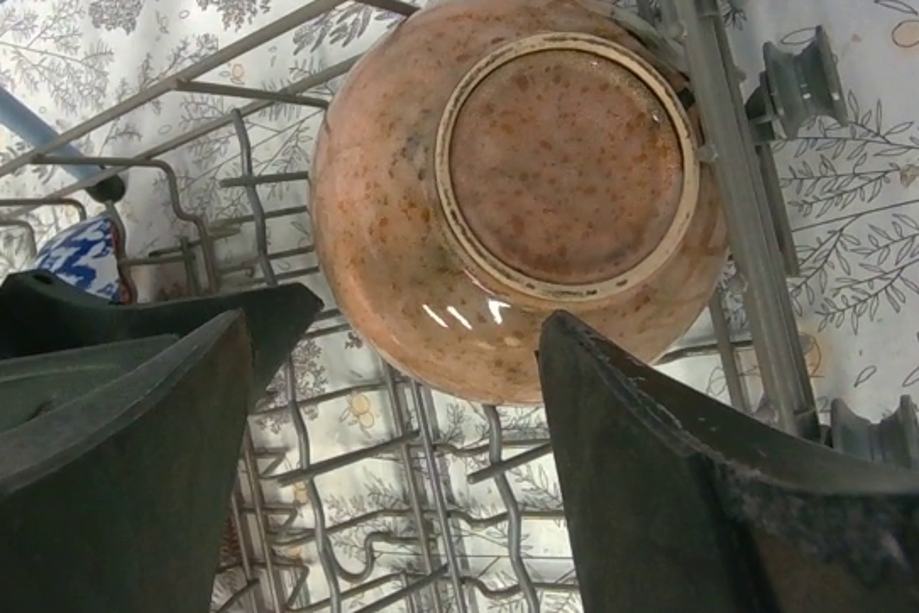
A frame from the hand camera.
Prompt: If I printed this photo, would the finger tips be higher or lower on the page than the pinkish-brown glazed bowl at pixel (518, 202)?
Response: lower

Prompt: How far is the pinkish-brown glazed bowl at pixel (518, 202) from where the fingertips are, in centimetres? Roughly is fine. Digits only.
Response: 5

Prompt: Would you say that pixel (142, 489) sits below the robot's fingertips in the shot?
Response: yes

